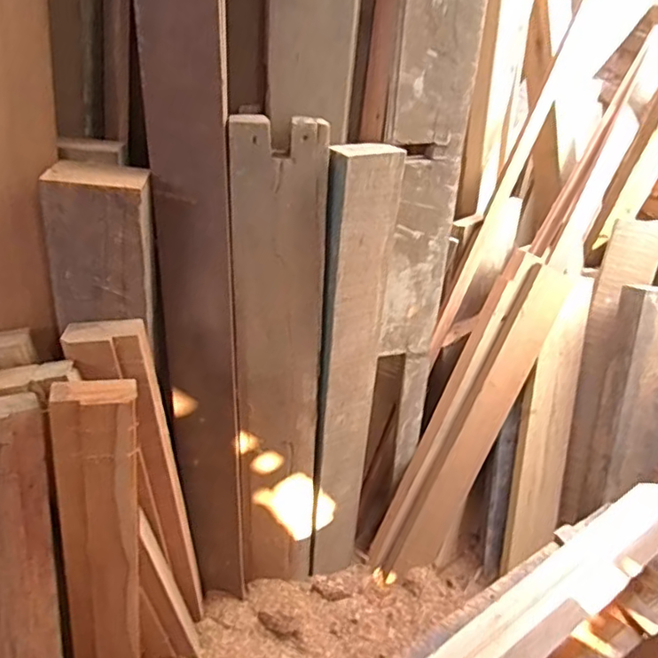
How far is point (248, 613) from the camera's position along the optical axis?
3.777 ft

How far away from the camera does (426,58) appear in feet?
2.79

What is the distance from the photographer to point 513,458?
1315 millimetres

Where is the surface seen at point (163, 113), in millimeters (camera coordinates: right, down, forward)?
(-215, -280, 779)

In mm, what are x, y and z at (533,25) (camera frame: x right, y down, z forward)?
(401, -594, 1147)

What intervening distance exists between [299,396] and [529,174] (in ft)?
2.22

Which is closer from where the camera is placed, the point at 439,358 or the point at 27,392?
the point at 27,392

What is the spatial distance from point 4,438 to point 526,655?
2.373 feet

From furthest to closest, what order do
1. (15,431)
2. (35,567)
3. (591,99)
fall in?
(591,99)
(35,567)
(15,431)

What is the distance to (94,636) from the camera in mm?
907

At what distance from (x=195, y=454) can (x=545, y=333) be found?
0.78 metres

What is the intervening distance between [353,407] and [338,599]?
1.600 ft

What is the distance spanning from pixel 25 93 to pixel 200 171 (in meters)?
0.23

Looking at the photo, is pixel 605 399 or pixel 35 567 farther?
pixel 605 399

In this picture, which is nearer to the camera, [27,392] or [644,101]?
[27,392]

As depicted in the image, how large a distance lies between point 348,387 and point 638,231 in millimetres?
766

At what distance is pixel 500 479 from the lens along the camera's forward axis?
1.33m

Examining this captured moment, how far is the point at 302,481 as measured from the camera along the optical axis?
110.2cm

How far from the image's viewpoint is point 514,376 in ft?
4.15

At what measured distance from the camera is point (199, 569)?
43.99 inches

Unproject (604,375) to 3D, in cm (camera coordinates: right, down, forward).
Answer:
(62.4, 10.6, 129.3)

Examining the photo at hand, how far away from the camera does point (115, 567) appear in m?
0.87

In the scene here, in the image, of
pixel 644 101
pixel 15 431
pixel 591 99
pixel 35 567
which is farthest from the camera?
pixel 591 99
